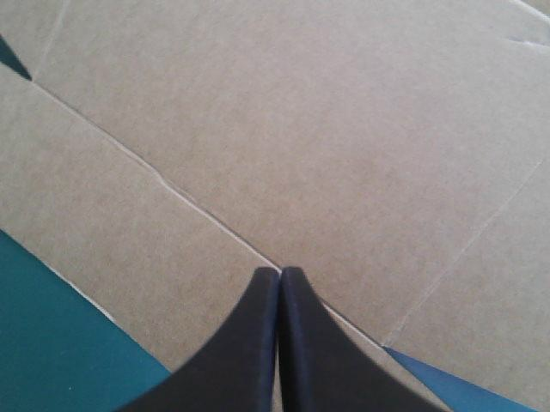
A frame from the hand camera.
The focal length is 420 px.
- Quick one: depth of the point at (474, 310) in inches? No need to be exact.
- 10in
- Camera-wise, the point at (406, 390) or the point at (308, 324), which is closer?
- the point at (406, 390)
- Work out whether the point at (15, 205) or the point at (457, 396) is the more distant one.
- the point at (15, 205)
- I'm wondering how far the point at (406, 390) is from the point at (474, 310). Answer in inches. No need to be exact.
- 9in
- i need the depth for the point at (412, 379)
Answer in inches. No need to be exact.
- 10in
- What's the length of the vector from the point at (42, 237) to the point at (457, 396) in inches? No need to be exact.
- 11in
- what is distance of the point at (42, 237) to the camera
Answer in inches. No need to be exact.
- 12in
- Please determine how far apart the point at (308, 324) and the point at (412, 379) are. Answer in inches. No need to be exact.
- 8in
